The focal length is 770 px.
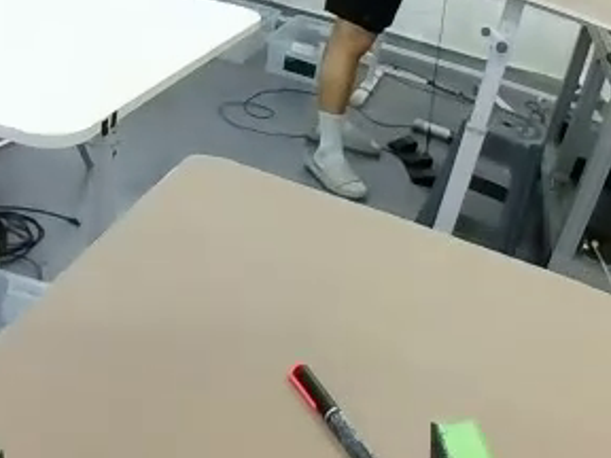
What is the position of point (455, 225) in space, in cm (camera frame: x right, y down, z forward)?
(51.0, -1.2, 259.0)

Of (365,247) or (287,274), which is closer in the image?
(287,274)

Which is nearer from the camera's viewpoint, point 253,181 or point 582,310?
point 582,310

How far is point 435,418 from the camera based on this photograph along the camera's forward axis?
51.2cm

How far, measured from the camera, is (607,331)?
0.65 m

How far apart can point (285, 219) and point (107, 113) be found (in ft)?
0.80

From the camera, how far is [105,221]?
1.11 meters

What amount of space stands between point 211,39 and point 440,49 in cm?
315.0

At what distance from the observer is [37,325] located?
19.78 inches

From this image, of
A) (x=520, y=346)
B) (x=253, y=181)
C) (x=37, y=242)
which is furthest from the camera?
(x=37, y=242)

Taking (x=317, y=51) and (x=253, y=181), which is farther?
(x=317, y=51)

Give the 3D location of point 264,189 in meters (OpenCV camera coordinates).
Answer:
(-0.038, -0.037, 0.727)

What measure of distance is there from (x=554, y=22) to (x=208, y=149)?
2.17 m

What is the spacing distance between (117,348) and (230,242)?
6.42 inches

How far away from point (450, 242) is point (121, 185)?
6.348ft

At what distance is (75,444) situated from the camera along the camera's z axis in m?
0.42

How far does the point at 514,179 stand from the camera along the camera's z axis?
2.43 m

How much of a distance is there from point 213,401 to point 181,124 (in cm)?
258.7

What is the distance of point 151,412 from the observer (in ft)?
1.51

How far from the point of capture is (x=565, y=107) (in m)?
3.09

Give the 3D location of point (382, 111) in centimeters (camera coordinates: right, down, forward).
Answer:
(36.0, -53.8, 350.1)

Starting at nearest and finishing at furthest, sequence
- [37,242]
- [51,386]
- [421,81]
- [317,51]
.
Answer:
1. [51,386]
2. [37,242]
3. [317,51]
4. [421,81]

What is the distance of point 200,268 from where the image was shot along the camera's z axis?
600mm
